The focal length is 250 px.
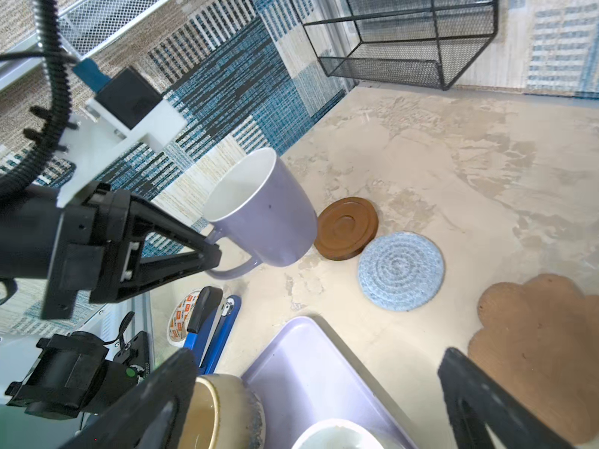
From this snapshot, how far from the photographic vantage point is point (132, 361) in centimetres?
47.1

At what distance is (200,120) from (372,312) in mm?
549

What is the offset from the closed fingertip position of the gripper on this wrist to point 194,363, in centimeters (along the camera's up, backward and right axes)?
(0.0, -0.6, -4.6)

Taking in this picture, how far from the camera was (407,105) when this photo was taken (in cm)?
51.4

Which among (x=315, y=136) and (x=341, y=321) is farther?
(x=315, y=136)

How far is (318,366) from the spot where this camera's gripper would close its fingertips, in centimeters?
23.4

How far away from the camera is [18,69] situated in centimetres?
45.0

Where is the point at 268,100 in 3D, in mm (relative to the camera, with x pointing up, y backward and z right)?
(302, -661, -77)

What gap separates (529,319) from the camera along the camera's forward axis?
0.720 ft

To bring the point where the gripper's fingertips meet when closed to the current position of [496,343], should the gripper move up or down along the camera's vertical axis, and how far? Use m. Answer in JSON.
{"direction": "down", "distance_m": 0.055}

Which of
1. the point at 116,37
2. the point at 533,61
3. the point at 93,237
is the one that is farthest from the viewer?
the point at 116,37

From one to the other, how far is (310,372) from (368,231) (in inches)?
7.51

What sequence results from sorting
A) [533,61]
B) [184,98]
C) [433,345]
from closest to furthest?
[433,345]
[533,61]
[184,98]

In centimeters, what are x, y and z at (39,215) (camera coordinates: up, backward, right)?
(0.5, -16.3, -15.4)

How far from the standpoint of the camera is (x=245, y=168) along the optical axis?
0.270 meters

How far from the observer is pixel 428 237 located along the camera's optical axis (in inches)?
12.72

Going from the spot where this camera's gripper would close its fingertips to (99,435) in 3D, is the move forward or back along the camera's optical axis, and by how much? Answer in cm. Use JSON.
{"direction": "back", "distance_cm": 3.2}

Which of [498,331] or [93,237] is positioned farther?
[498,331]

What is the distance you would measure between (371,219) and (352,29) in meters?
0.484

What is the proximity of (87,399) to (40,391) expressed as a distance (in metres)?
0.059

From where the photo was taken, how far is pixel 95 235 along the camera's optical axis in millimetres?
159

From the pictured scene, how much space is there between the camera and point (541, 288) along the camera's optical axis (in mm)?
227

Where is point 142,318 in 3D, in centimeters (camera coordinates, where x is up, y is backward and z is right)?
(-18.1, -54.7, -31.8)

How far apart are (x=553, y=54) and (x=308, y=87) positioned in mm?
510

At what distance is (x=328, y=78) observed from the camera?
0.713 m

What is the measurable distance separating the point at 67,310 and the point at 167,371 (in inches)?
4.60

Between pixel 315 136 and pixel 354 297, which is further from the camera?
pixel 315 136
